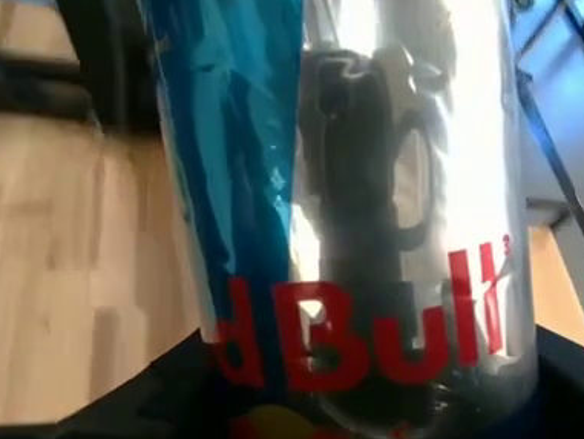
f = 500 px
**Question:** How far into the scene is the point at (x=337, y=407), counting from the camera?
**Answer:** about 6.2 cm

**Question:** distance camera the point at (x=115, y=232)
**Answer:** about 50.0 cm

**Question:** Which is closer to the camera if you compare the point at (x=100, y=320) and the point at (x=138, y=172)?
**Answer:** the point at (x=100, y=320)

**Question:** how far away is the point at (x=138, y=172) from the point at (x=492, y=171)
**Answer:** about 51.9 cm

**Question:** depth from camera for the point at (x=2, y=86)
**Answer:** about 52.7 cm

